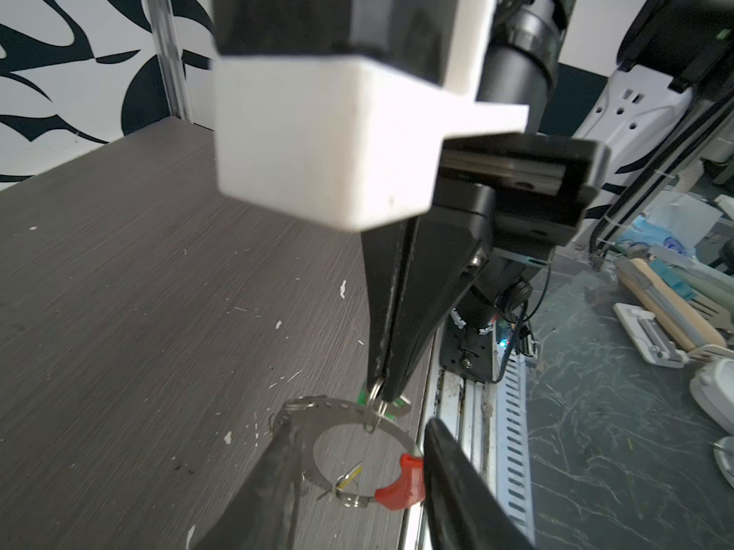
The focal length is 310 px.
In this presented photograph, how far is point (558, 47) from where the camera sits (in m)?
0.119

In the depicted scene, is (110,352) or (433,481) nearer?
(433,481)

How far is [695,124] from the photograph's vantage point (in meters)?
0.483

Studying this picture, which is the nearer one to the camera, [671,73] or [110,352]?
[671,73]

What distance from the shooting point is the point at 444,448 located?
0.080 meters

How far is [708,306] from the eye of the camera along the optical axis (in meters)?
0.542

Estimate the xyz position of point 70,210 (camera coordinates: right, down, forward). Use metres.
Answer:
(-0.470, -0.097, 0.474)

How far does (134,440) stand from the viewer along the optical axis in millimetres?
303

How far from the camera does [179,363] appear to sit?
0.359 meters

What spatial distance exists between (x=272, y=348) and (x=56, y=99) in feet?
1.945

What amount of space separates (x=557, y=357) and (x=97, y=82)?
94.5 centimetres

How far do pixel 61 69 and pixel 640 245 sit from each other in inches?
45.52

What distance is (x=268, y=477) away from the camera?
70 millimetres

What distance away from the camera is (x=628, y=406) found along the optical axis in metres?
0.439

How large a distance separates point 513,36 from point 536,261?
0.084m

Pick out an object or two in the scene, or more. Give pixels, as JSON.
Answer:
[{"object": "red sleeve", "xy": [402, 480]}, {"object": "small split ring", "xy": [377, 402]}, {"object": "keyring", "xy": [327, 406]}, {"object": "yellow-tagged key", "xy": [350, 475]}]

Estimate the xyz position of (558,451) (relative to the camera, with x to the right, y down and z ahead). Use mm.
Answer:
(229, 197, 381)

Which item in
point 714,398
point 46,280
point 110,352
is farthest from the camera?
point 714,398
